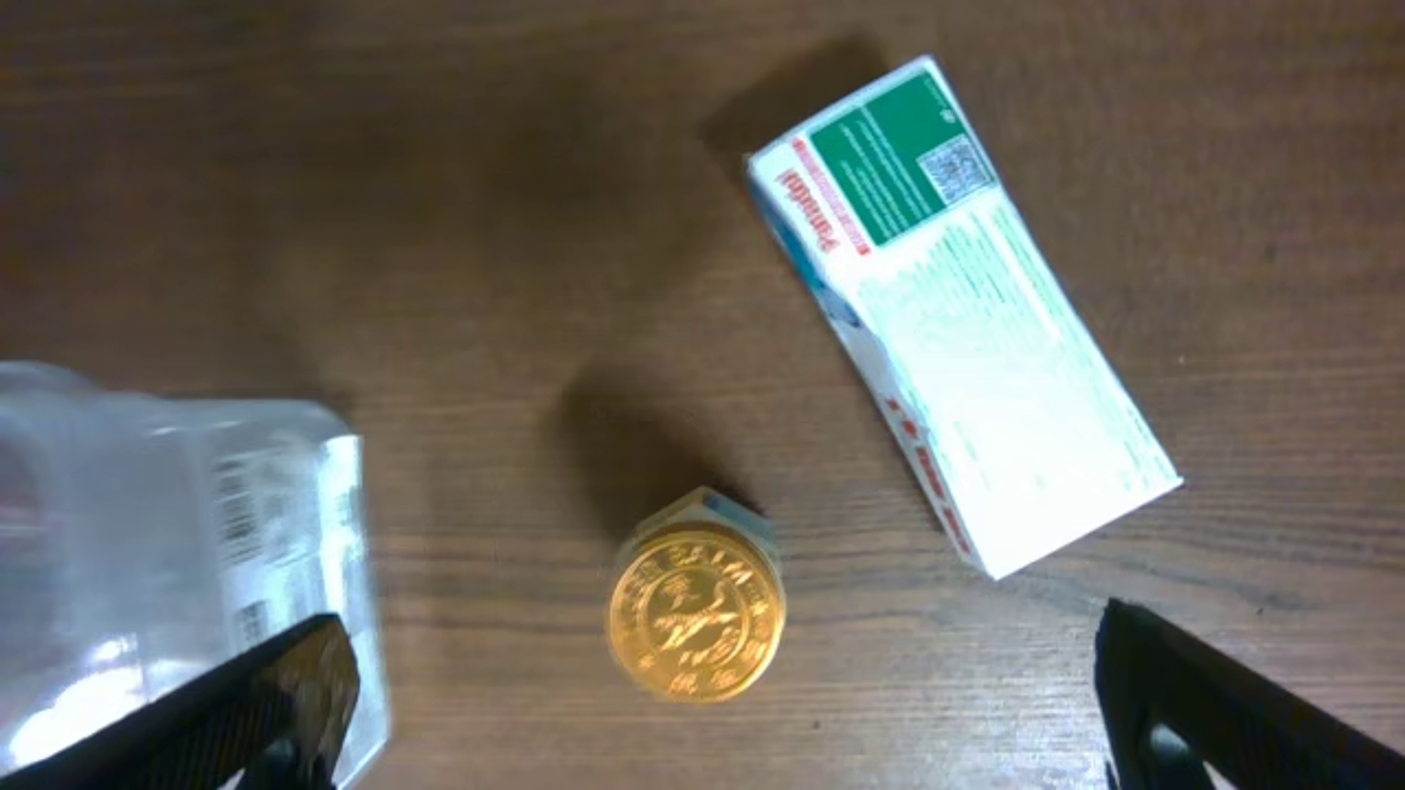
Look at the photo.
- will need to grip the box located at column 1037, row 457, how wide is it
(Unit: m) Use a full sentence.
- The estimated width of the box located at column 1037, row 457 is 0.051 metres.
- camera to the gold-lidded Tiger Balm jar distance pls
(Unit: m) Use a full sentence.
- The gold-lidded Tiger Balm jar lies at roughly 0.157 metres from the camera.
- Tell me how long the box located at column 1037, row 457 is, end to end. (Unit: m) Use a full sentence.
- The true length of the box located at column 1037, row 457, not its pixel size, is 0.121 metres.
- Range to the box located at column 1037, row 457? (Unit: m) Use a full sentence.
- The box located at column 1037, row 457 lies at roughly 0.169 metres from the camera.
